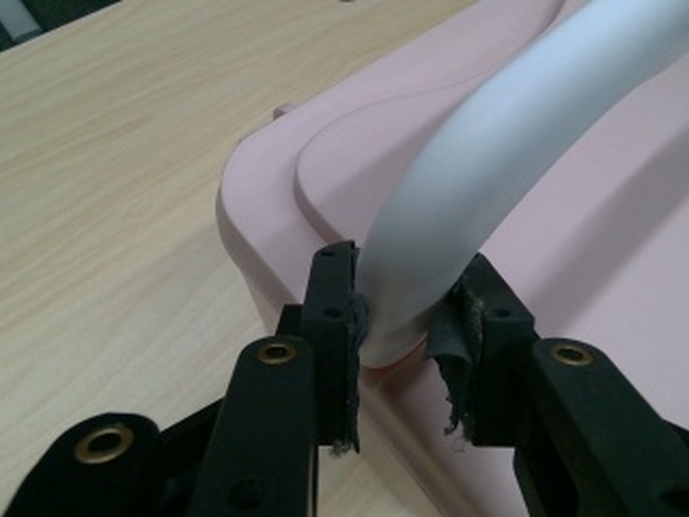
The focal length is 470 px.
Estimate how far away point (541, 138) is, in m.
0.074
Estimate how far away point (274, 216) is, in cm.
16.6
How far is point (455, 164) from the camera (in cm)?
7.6
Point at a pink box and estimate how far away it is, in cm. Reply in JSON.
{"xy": [642, 259], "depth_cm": 16.5}
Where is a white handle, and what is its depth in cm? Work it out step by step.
Position in the image: (481, 184)
Edge pixels: (465, 99), (543, 174)
Span in pixels = √((543 - 465)² + (174 - 99)²) = 108 px
Real span ≈ 1.8 cm
Distance from the camera = focal length · real span / span in pixels = 470 · 1.8 / 108 = 7.8 cm
